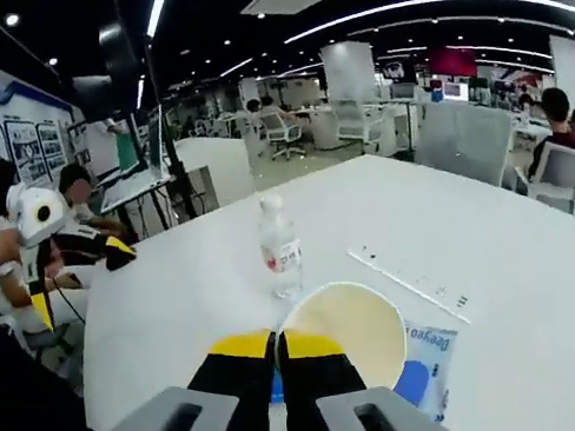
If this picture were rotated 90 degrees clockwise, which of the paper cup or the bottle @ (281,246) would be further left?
The paper cup.

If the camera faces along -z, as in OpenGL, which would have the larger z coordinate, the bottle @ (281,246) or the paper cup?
The paper cup.

